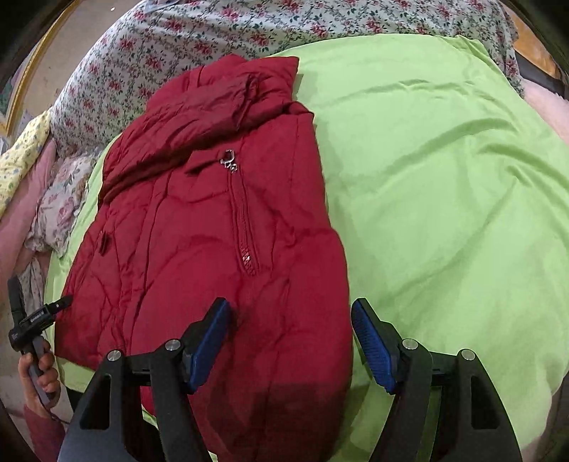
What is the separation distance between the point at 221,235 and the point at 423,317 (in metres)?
0.164

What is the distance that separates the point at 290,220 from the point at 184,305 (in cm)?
10.5

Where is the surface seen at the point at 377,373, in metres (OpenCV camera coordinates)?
(0.036, 0.053, 0.072)

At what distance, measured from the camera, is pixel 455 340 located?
9.7cm

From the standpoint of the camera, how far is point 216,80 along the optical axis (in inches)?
13.62

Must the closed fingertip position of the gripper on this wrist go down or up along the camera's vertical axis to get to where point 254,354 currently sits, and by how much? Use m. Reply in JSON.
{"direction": "down", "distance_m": 0.029}

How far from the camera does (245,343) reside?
0.121 metres

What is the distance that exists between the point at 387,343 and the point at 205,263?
141 mm

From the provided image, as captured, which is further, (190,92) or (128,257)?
(190,92)

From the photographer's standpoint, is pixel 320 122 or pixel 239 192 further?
pixel 320 122

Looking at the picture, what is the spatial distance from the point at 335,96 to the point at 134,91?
1.906 ft

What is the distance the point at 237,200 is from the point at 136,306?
15.4 centimetres

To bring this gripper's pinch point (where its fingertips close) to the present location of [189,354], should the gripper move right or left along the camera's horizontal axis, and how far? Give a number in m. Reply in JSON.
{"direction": "left", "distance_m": 0.038}

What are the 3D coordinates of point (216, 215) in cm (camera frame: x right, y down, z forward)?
(-6.6, -2.5, 19.2)

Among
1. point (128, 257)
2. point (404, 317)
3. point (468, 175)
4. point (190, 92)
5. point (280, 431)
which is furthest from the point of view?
point (190, 92)

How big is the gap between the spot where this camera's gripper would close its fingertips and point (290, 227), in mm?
51

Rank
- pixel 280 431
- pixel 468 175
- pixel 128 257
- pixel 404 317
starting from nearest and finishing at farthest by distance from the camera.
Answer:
1. pixel 280 431
2. pixel 404 317
3. pixel 468 175
4. pixel 128 257

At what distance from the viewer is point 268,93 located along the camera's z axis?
260mm

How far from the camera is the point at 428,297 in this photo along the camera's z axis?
0.391ft

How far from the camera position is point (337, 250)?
12.7 centimetres

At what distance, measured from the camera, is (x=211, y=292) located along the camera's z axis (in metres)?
0.150

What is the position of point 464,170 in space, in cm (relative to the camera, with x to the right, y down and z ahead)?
(16.6, -6.8, 14.8)

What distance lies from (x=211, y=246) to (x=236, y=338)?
81 millimetres

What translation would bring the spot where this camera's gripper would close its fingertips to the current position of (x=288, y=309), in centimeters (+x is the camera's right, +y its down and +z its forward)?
(-0.1, 0.1, -0.9)

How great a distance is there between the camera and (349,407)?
4.10 inches

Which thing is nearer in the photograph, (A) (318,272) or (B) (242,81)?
(A) (318,272)

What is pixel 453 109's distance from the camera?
186mm
